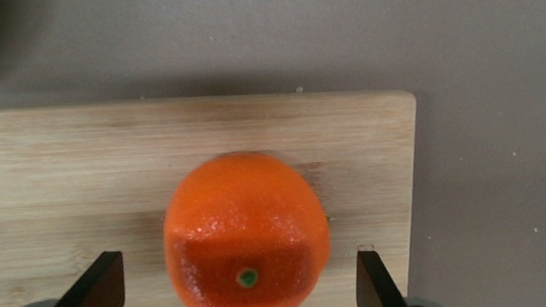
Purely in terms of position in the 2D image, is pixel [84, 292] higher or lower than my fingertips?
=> lower
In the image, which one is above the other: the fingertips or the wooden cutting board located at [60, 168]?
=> the wooden cutting board located at [60, 168]
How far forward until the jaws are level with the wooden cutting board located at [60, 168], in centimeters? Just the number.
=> 3.4
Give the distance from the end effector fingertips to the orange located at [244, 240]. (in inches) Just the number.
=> 0.7
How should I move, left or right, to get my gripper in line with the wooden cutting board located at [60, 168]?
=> left
